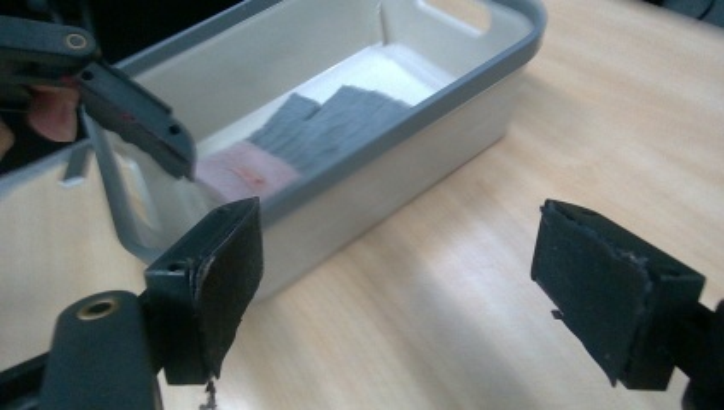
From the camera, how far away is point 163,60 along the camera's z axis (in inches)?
11.05

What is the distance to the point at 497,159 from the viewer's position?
0.887 feet

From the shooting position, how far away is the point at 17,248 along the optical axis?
301 mm

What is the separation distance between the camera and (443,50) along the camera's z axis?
31.2 cm

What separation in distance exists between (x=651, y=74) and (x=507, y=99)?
0.151 meters

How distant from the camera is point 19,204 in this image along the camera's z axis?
332 mm

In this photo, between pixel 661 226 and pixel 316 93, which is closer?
pixel 661 226

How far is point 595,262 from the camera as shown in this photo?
7.6cm

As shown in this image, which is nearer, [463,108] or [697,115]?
[463,108]

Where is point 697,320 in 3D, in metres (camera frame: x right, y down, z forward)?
(0.057, 0.020, 0.063)

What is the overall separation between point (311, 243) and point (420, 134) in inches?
3.50

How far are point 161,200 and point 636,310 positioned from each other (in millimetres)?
269

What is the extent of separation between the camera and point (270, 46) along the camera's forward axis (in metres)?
0.317

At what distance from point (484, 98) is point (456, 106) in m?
0.029

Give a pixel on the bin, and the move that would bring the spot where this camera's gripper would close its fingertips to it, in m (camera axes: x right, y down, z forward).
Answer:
[410,128], offset (0.016, -0.045, 0.078)

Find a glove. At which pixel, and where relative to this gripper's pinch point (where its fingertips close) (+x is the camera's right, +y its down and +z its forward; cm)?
[291,142], offset (-6.1, -5.2, 16.2)

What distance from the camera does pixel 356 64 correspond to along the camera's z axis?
0.358m

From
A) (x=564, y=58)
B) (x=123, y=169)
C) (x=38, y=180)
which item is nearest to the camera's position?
(x=123, y=169)

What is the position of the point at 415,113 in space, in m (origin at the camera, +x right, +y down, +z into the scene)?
(0.027, -0.045, 0.186)
